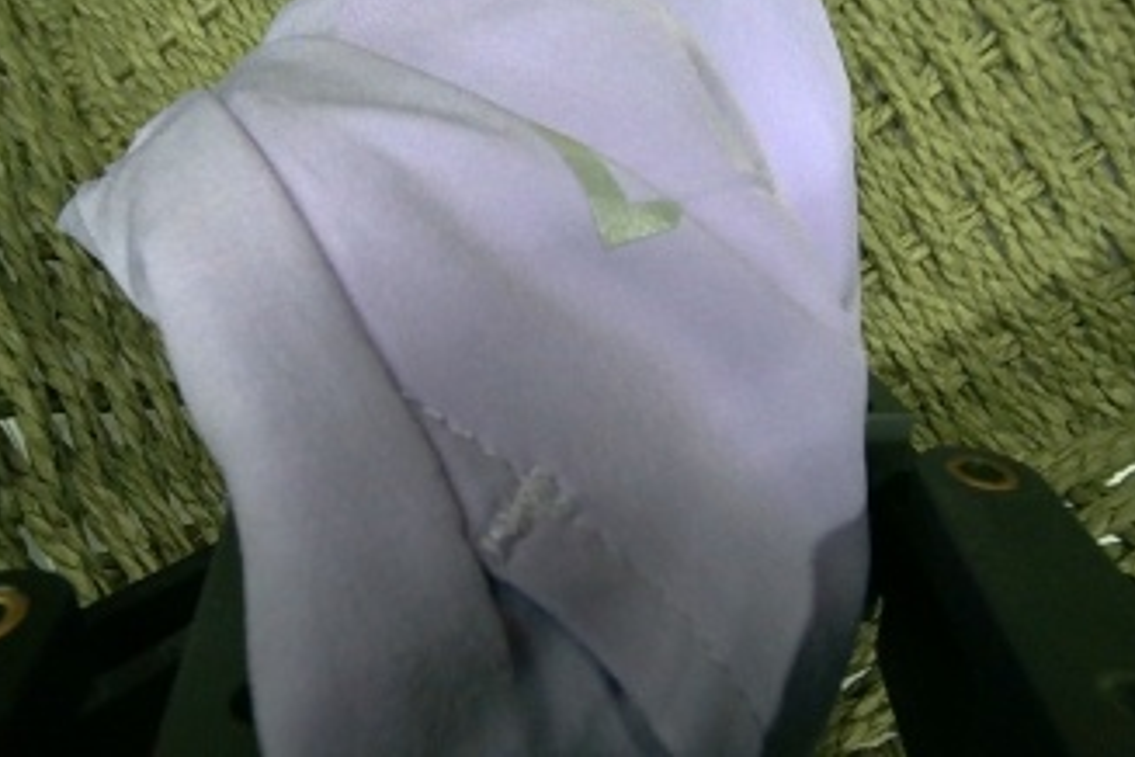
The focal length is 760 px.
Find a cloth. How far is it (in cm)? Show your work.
Position in the image: (543, 355)
Endpoints: (164, 340), (859, 340)
Apparent span = 859 − 164 = 695 px
Actual span ≈ 6.9 cm
Depth = focal length × actual span ÷ apparent span = 760 × 6.9 ÷ 695 = 7.5 cm
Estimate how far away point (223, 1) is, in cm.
17.2
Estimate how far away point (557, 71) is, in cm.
8.6
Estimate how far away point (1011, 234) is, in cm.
15.6
